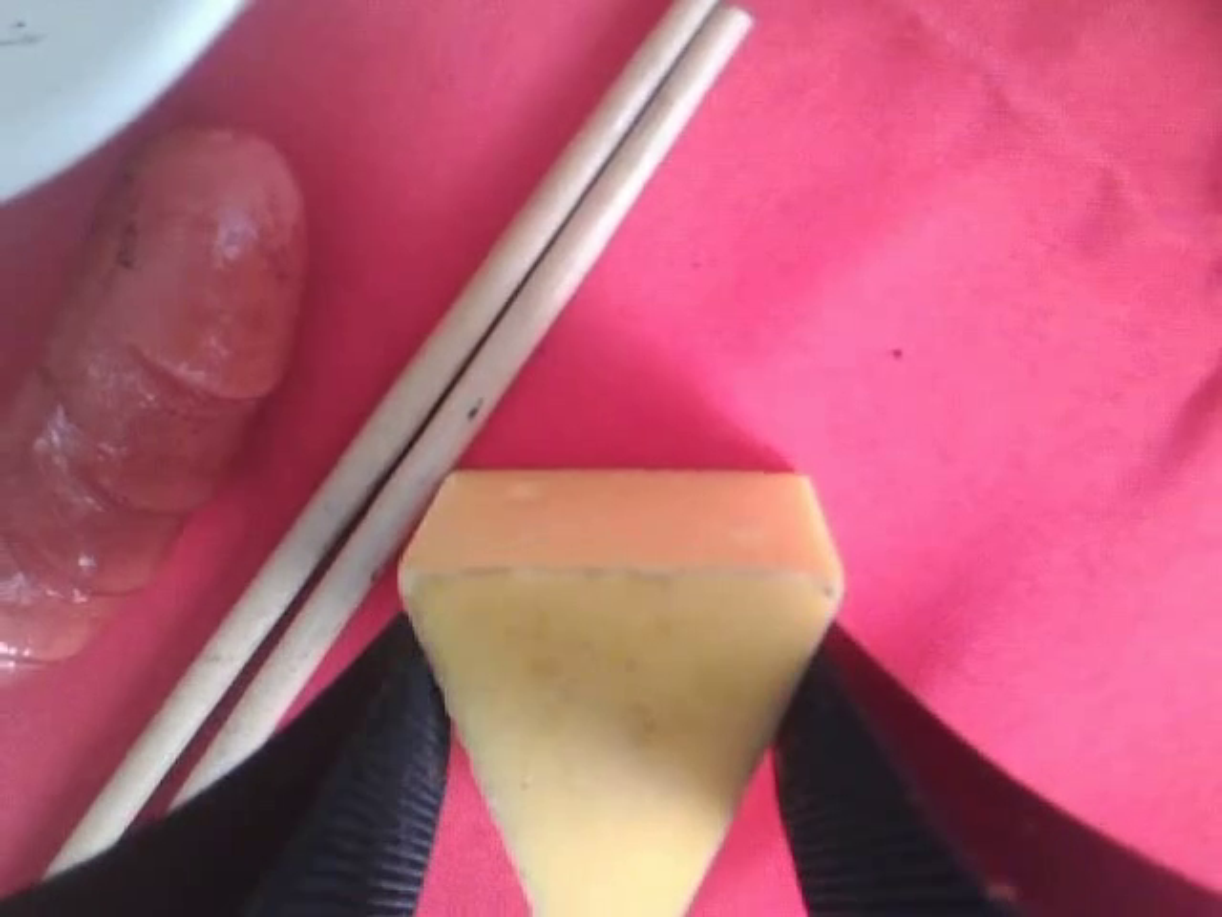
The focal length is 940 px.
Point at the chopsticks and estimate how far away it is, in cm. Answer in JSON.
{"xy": [480, 383], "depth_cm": 13.4}
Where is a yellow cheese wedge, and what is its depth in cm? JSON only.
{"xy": [621, 652], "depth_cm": 10.7}
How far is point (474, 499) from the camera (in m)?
0.13
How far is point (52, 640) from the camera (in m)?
0.13
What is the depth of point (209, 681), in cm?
15.2
